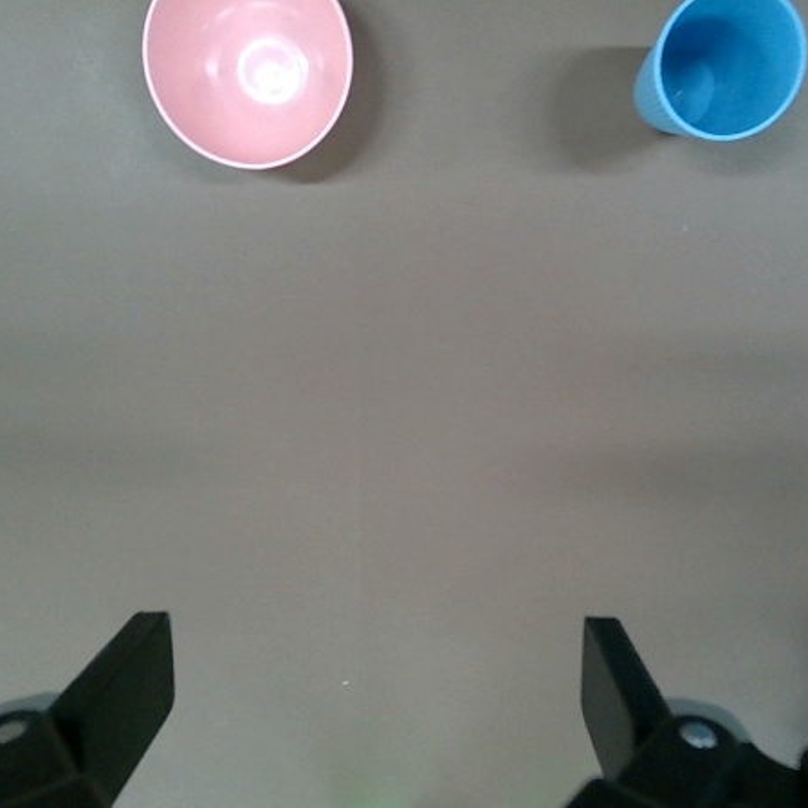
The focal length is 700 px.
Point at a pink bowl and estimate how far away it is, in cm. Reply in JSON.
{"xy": [247, 49], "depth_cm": 48.6}
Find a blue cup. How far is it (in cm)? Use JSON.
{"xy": [724, 69], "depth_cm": 46.1}
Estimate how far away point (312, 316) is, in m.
0.537
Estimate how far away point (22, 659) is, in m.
0.629
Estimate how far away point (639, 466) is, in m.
0.553
